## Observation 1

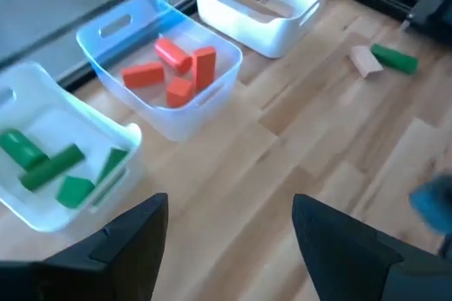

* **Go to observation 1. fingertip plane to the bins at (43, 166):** 21.8 centimeters
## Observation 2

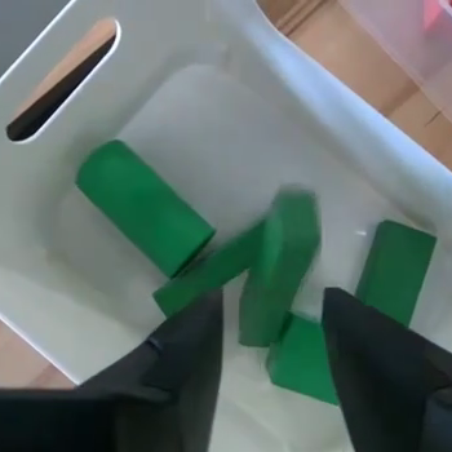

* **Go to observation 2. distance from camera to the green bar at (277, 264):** 16.0 centimeters
